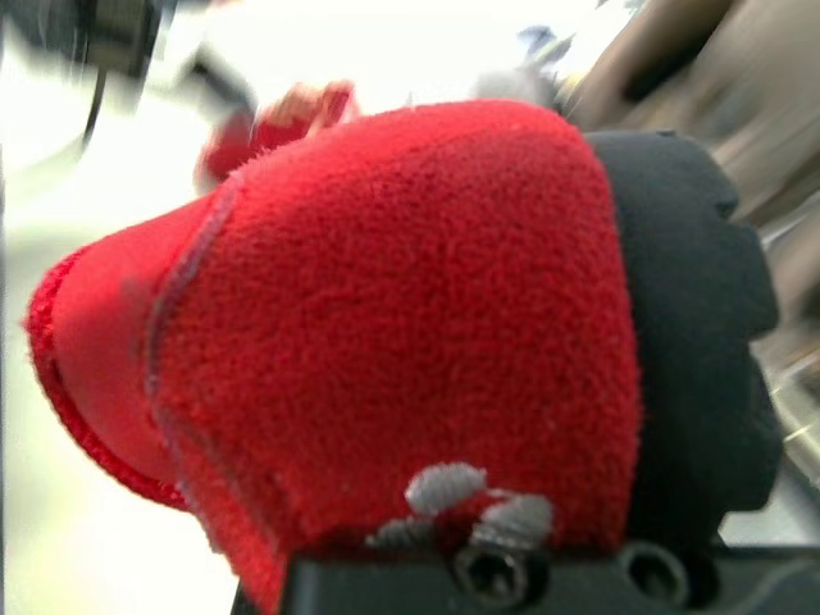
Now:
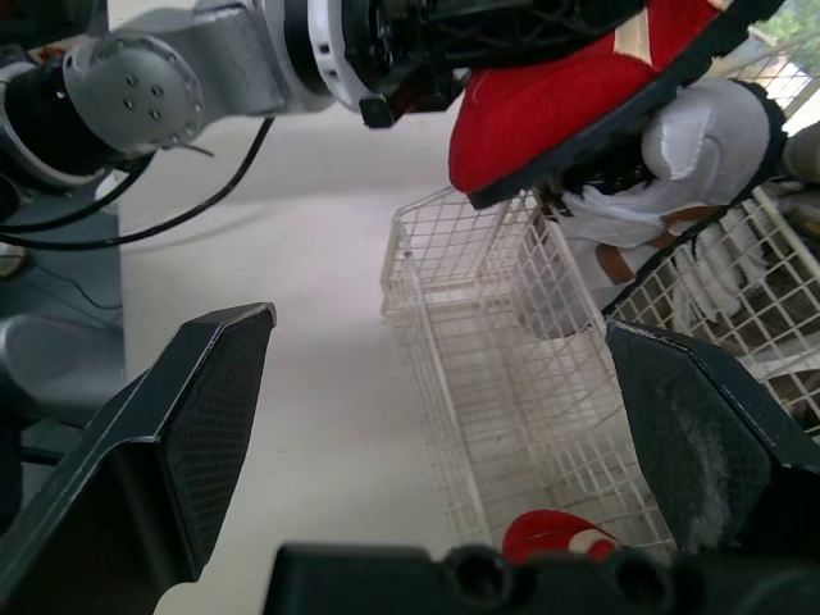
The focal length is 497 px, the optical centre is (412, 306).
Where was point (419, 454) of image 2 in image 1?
hidden
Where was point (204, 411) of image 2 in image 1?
on the gripper
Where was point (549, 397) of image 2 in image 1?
hidden
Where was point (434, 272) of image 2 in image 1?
hidden
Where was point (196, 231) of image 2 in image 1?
hidden
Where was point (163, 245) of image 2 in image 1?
hidden
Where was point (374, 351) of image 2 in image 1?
hidden
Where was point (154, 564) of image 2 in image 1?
on the gripper
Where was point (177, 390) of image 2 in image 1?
on the gripper
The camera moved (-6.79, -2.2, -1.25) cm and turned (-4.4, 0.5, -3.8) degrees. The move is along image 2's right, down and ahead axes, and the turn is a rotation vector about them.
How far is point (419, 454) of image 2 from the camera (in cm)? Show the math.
Match in image 1: hidden, so can't triangulate
Depth by eye ≈ 28.8 cm
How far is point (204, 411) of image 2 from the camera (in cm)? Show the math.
Match in image 1: it moves with the camera, so can't triangulate
Depth by eye ≈ 6.9 cm
